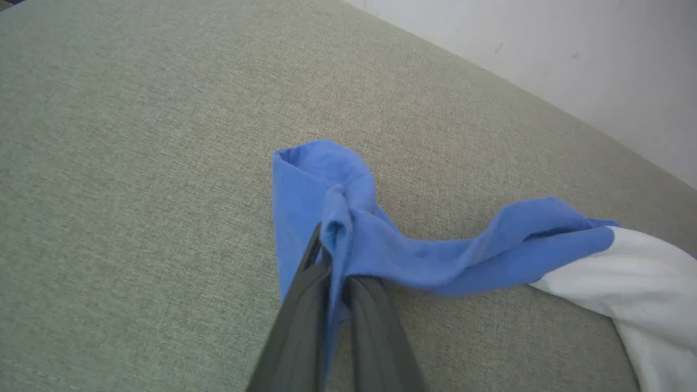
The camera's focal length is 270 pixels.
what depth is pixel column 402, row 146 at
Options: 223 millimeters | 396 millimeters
223 millimeters

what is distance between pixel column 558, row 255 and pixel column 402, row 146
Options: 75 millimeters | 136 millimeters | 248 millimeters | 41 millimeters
136 millimeters

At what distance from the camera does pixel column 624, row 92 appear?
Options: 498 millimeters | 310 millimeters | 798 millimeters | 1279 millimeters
498 millimeters

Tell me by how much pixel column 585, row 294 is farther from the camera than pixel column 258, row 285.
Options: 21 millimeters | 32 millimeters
32 millimeters

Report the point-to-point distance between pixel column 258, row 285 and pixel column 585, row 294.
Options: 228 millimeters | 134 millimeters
228 millimeters

